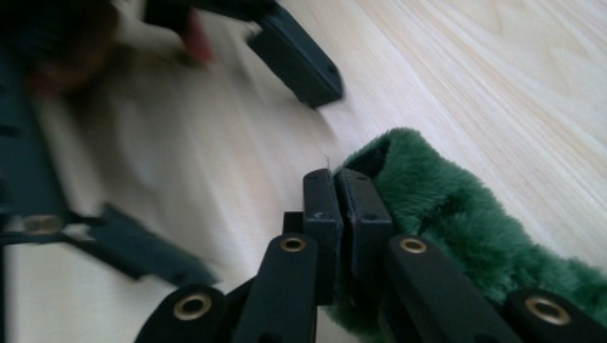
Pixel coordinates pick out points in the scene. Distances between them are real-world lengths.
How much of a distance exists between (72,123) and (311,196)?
14.4 centimetres

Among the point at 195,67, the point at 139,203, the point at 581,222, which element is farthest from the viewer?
the point at 195,67

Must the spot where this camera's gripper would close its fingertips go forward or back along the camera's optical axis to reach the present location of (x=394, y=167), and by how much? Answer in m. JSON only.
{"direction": "back", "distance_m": 0.027}

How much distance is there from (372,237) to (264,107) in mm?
97

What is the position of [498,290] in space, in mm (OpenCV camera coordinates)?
(44, 27, 70)

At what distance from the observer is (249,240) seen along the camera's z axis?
0.395 feet

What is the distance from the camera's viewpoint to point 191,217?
0.416 feet

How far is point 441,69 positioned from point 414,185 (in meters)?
0.090

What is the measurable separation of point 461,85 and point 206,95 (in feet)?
0.396

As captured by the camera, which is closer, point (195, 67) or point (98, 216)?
point (98, 216)

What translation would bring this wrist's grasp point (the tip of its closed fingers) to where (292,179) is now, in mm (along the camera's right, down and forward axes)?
(-13, -3, 17)

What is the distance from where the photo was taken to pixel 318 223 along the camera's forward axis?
0.226 ft

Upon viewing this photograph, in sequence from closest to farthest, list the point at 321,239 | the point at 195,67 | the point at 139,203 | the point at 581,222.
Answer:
the point at 321,239
the point at 581,222
the point at 139,203
the point at 195,67

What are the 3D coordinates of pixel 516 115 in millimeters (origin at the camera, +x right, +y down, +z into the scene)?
(91, -24, 131)

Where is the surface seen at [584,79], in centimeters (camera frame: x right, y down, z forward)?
(12.3, -4.0, 13.5)

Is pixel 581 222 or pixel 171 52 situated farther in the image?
pixel 171 52

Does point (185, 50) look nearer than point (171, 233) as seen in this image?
No

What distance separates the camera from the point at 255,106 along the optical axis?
0.148 m

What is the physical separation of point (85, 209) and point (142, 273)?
0.214ft

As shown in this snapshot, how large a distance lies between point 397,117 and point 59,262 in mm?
152

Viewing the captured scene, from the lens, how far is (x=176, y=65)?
16.6 cm

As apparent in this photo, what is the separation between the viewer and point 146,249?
0.090 metres

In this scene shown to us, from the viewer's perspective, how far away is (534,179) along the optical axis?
119 mm

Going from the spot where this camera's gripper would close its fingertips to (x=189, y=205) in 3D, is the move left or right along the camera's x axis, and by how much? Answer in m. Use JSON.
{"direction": "left", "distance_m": 0.056}

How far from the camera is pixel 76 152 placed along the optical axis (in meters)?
0.148

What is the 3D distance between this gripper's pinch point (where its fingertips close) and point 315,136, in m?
0.033

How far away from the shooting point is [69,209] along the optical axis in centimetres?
8.1
